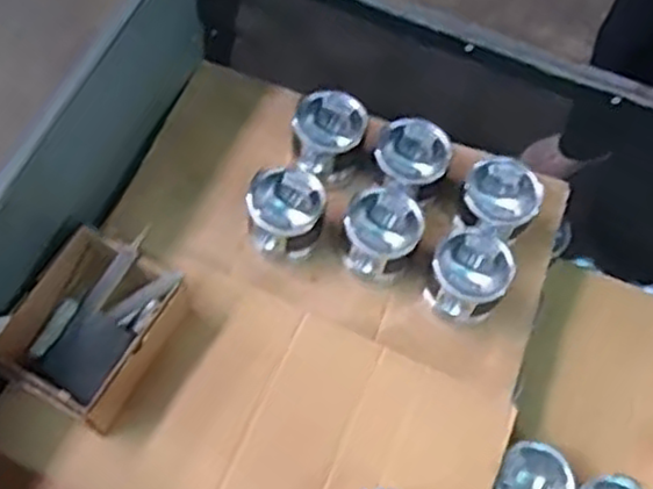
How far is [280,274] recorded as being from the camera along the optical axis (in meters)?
1.053

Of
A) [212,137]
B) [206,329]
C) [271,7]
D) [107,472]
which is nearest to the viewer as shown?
[107,472]

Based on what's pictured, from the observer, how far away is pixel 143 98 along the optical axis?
107.2 cm

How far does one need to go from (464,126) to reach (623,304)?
0.391m

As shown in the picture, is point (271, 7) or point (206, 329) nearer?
point (206, 329)

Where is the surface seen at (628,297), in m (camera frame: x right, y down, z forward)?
(0.446, 0.079, 1.207)

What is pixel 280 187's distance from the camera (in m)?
1.037

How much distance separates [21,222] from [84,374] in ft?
0.641

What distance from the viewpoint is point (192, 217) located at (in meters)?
1.078

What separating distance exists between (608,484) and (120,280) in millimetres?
639

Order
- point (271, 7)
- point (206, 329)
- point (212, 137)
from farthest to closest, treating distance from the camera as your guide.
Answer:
point (271, 7), point (212, 137), point (206, 329)

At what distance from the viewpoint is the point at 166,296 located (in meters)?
0.944

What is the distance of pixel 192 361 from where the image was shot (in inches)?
38.98

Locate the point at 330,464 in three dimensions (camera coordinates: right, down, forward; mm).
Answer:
(4, 261, 947)

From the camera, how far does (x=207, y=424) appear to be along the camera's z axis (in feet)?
3.157

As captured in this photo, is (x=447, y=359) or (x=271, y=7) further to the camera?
(x=271, y=7)

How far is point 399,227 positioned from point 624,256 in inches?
25.65

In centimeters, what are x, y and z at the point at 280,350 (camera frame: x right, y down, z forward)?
(-5.8, 13.4, 100.5)

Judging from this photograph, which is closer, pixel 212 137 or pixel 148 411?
pixel 148 411

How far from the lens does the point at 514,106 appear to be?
1.391 m

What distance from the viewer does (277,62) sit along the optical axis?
1.523 metres

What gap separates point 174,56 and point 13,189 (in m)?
0.344

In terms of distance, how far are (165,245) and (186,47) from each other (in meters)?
0.290
